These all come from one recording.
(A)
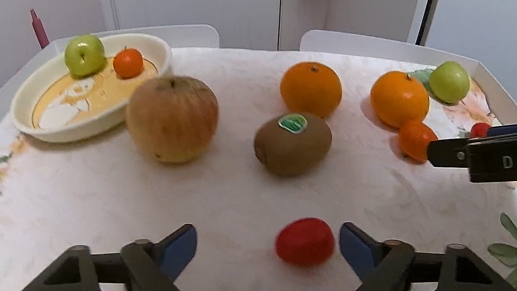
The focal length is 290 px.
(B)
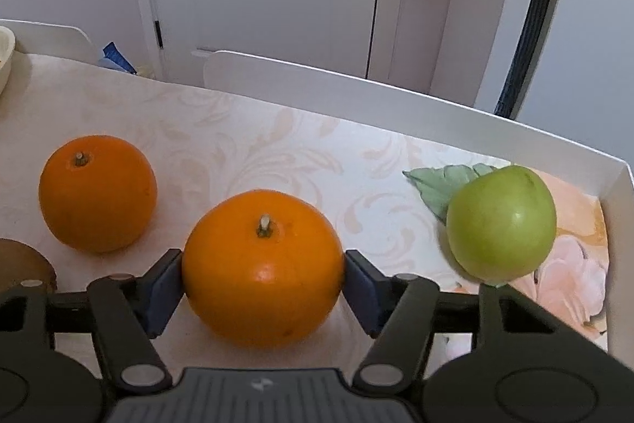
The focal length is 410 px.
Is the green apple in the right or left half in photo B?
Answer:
right
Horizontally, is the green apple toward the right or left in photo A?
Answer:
left
